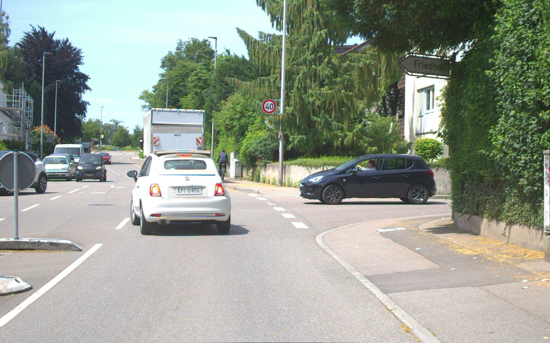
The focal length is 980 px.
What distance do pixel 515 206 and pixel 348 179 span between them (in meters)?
14.7

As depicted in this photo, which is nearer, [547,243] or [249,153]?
[547,243]

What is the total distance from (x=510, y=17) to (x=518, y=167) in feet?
6.87

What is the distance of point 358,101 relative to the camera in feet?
136

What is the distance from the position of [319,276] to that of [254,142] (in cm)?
3846

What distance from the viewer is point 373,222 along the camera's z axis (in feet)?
68.6

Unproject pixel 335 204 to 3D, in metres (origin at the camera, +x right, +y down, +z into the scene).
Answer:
(1.81, 1.04, 28.38)

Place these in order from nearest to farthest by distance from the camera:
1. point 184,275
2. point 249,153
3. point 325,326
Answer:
point 325,326 < point 184,275 < point 249,153

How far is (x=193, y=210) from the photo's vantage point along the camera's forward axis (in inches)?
676

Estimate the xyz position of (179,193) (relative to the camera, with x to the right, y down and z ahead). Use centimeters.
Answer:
(-162, 44, 1699)

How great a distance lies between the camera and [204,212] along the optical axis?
17207 millimetres

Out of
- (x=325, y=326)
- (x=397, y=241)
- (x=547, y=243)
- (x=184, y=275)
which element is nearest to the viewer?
(x=325, y=326)

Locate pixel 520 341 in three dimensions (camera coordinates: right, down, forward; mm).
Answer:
(1897, 1327, 7526)

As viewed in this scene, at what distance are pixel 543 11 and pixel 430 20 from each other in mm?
4185

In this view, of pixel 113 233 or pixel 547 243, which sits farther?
pixel 113 233

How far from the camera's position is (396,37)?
1649cm

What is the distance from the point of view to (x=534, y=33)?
40.8 feet

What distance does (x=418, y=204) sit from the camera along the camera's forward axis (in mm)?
28425

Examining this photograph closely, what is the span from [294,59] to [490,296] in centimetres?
3605

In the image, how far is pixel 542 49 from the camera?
12.2m

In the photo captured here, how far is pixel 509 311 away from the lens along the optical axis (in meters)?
8.78

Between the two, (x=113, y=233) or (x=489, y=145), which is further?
(x=113, y=233)

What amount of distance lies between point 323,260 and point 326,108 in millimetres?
29062
